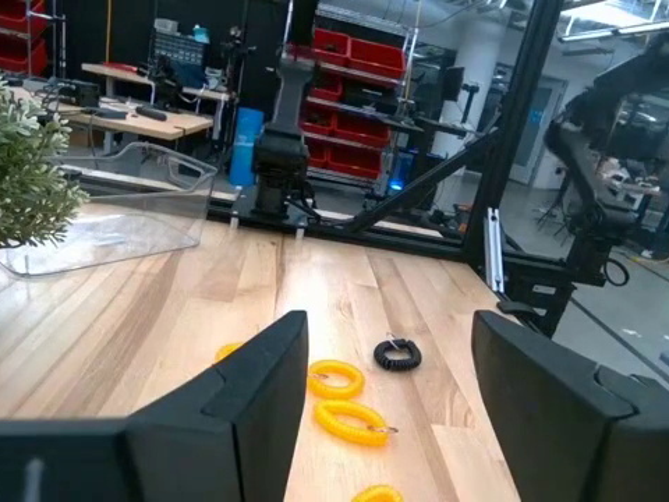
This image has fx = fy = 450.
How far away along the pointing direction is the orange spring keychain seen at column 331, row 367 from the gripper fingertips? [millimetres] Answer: about 264 millimetres
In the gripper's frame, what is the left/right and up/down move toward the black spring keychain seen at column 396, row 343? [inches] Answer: right 1.4 inches, then down 7.8 inches
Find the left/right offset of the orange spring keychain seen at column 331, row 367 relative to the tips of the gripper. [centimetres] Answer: left 3.1 centimetres
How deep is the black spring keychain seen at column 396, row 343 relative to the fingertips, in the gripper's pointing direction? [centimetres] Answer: about 32.3 centimetres
